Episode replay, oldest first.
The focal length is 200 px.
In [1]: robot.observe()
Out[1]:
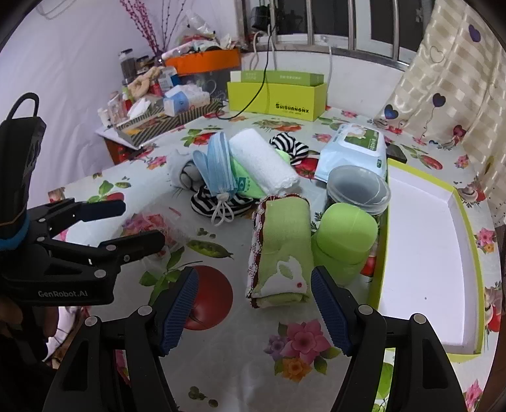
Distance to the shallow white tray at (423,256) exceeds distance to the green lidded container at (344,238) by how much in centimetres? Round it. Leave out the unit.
3

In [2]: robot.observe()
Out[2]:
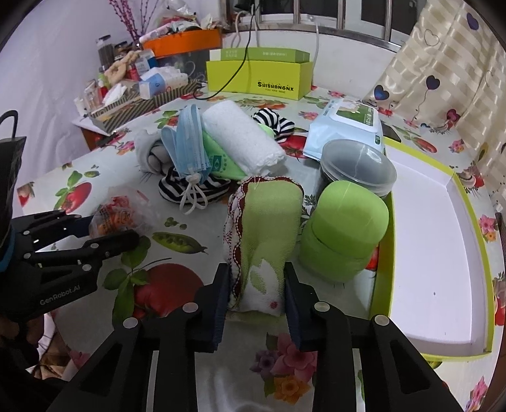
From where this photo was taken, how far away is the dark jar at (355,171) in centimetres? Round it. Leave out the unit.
14

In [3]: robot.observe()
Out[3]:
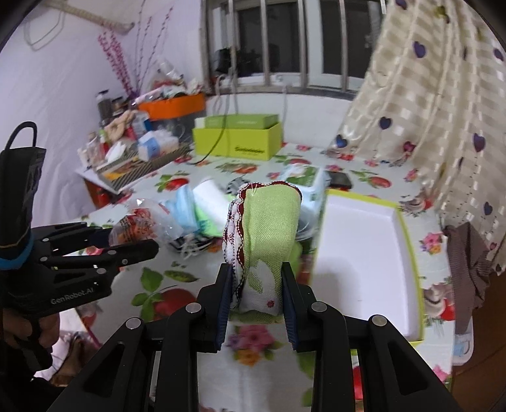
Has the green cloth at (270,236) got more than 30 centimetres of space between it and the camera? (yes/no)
no

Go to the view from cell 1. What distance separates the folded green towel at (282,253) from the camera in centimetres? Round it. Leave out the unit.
16

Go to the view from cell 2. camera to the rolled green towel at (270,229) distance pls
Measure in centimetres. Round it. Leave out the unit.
13

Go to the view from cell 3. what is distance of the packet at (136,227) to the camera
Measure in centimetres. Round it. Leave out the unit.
17

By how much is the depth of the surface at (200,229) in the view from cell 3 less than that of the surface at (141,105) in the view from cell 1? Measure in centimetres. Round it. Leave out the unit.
34

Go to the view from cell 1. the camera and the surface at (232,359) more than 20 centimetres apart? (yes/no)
no

